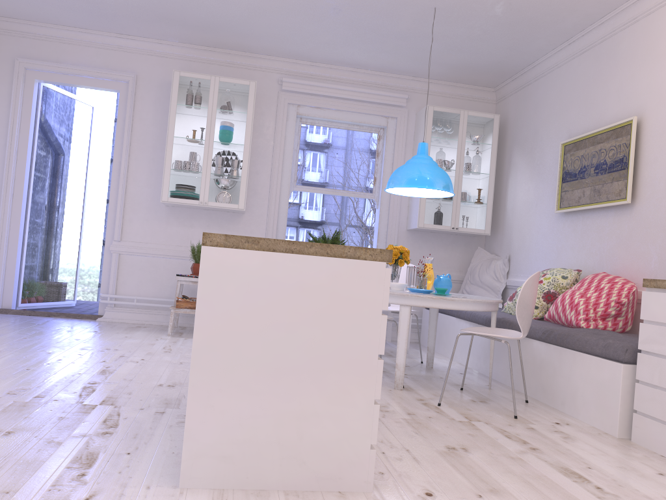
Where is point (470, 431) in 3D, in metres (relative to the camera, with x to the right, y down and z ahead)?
(0.69, 0.91, 2.89)

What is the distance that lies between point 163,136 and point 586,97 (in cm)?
408

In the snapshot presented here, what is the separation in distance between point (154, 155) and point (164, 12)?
1.44 m

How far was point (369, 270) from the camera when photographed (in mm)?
2005

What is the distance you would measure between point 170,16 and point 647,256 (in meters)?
4.51

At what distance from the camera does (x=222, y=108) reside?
226 inches

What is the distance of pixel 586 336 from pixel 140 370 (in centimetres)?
274

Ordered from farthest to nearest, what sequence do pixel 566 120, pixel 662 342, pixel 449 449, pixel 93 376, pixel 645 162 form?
pixel 566 120
pixel 645 162
pixel 93 376
pixel 662 342
pixel 449 449

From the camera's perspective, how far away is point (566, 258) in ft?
16.3

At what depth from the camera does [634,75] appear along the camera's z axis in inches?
169

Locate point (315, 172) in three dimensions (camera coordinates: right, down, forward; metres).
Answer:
(-0.19, -0.86, 6.44)

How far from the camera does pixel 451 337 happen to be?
538 centimetres

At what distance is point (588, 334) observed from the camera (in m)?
3.48

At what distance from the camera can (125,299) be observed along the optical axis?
5.95 m

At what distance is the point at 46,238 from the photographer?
632 centimetres

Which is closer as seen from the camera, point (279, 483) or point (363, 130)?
point (279, 483)

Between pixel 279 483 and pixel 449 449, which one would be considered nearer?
pixel 279 483

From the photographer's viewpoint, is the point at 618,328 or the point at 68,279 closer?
the point at 618,328

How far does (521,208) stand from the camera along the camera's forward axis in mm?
5831

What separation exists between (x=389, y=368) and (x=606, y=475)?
2265mm

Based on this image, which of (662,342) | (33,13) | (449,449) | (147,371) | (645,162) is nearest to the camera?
(449,449)

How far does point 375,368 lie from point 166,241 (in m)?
4.47

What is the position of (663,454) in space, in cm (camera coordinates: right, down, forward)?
(158, 98, 276)
